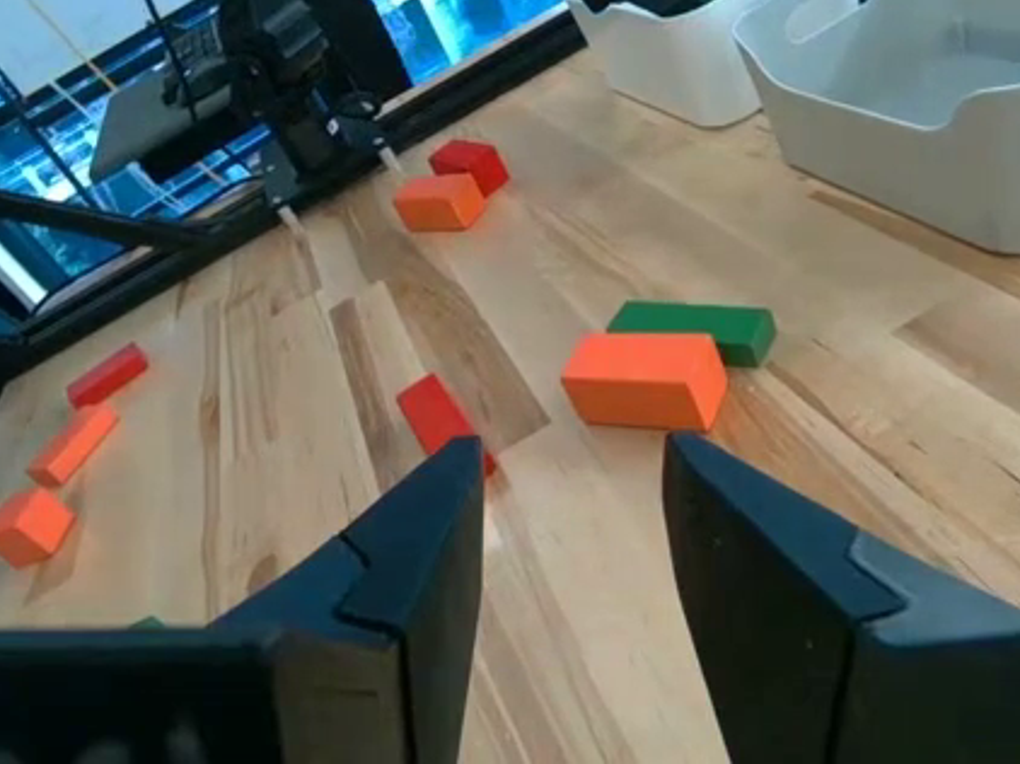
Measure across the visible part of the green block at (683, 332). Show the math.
True size ≈ 7.7 cm
Edges: (607, 327), (771, 339)
Size in pixels = √((771 − 607)² + (339 − 327)²) = 164 px
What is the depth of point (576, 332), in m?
0.412
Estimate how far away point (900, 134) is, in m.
0.325
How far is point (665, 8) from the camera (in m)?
0.551
